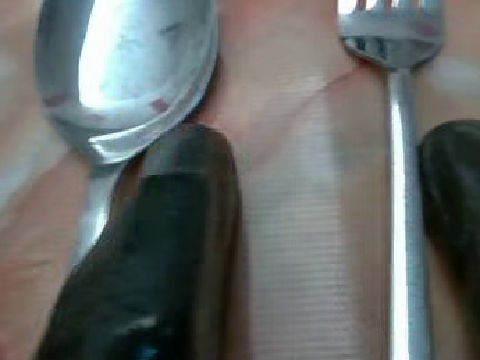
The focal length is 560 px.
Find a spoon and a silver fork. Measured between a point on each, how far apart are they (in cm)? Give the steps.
Spoon: pixel (127, 38), depth ~ 12.2 cm
Silver fork: pixel (395, 35), depth ~ 12.1 cm
Difference across the image ~ 5.8 cm
Depth difference = 12.2 - 12.1 = 0.1 cm
Total distance = sqrt(difference across the image**2 + depth difference**2) = sqrt(5.8**2 + 0.1**2) = 5.8 cm
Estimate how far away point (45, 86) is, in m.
0.12
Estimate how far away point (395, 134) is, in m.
0.10
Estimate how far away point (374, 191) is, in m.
0.10
